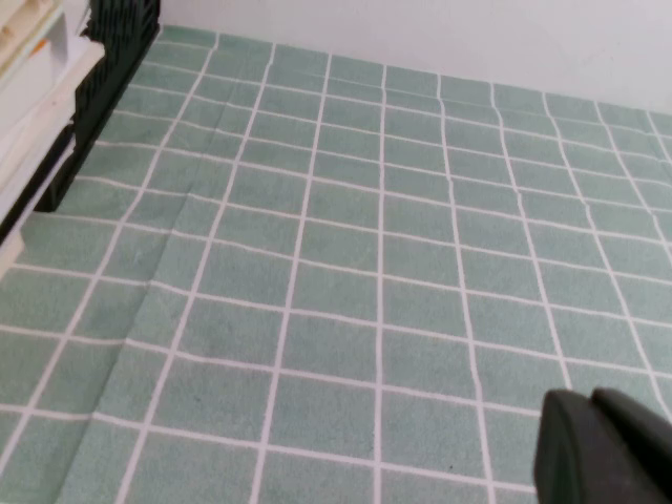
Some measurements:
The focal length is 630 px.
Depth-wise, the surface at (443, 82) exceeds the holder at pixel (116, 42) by 0.108 m.
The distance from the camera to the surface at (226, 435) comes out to 0.227 m.
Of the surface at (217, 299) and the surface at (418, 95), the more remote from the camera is the surface at (418, 95).
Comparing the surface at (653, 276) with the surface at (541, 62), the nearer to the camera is the surface at (653, 276).
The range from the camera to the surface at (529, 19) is 0.456 m.
